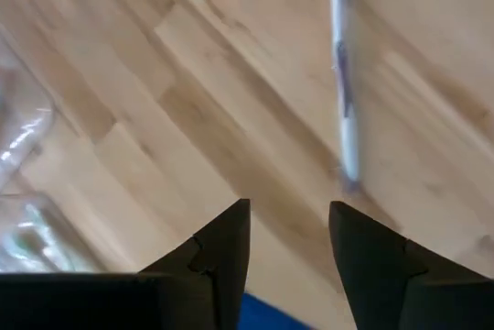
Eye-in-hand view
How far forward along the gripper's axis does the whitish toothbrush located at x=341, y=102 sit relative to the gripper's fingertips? About 151 millimeters, forward only.
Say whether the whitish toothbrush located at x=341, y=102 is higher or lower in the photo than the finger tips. In the photo, the whitish toothbrush located at x=341, y=102 appears higher than the finger tips.
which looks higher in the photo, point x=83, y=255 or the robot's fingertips The robot's fingertips are higher in the photo.
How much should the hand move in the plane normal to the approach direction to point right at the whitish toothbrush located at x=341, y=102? Move 52 millimeters right and 23 millimeters up.
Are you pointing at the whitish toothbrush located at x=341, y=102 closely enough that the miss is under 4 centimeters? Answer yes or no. no
